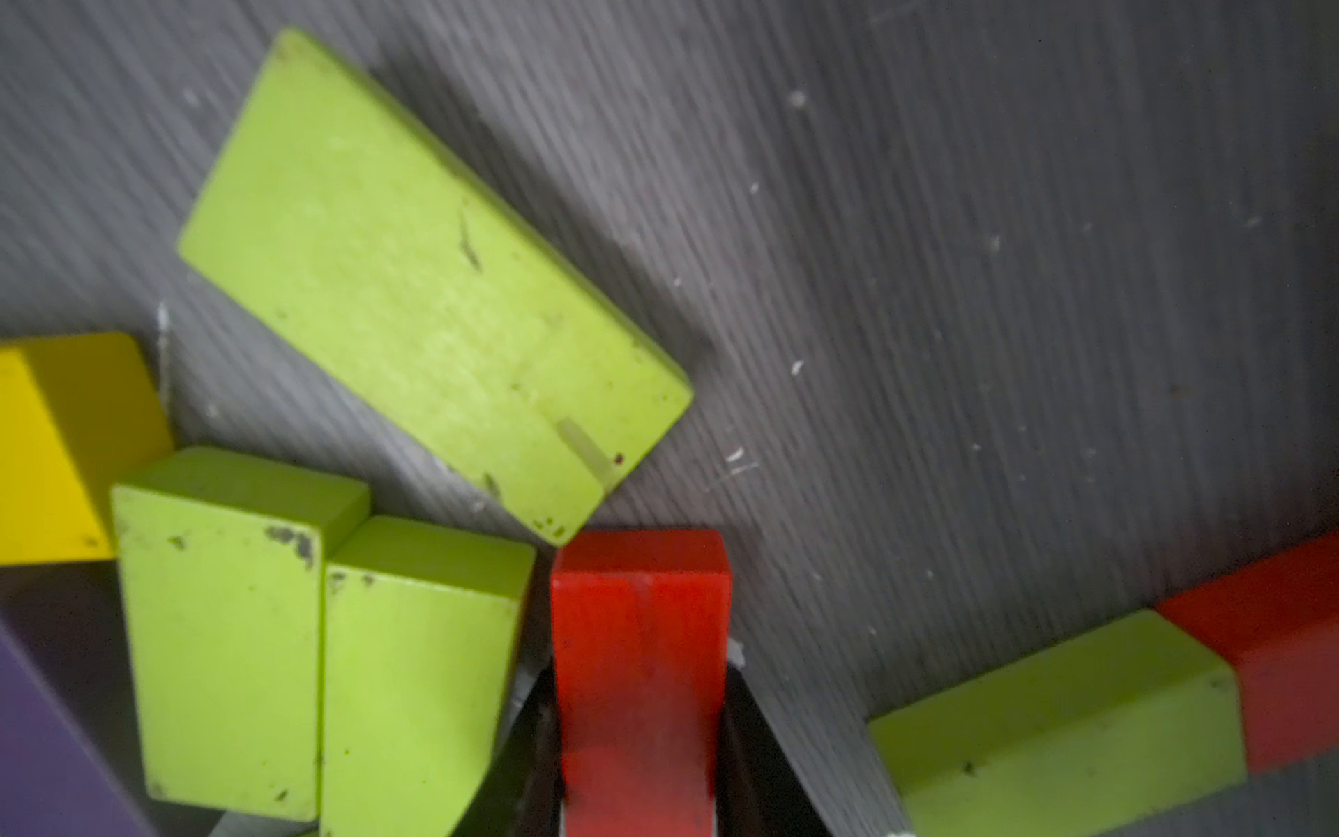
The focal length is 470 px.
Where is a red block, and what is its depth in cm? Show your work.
Location: (639, 602)
Edge pixels: (556, 683), (725, 683)
Apparent span = 725 - 556 = 169 px
Real span: about 2.7 cm
Distance from the camera = focal length * real span / apparent span = 470 * 2.7 / 169 = 7.5 cm
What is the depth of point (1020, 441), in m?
0.079
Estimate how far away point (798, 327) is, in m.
0.073
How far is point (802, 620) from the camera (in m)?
0.090
